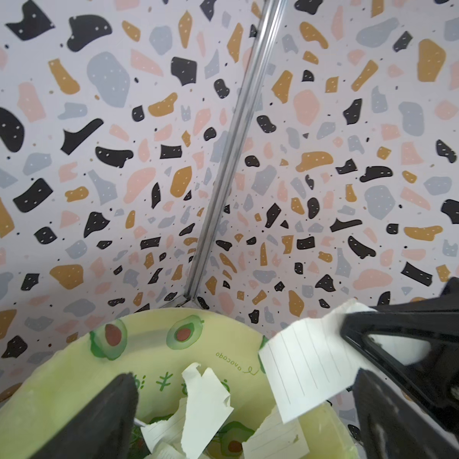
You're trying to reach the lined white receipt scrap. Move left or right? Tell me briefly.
Should be right.
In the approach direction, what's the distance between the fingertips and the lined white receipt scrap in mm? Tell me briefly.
Close to 38 mm.
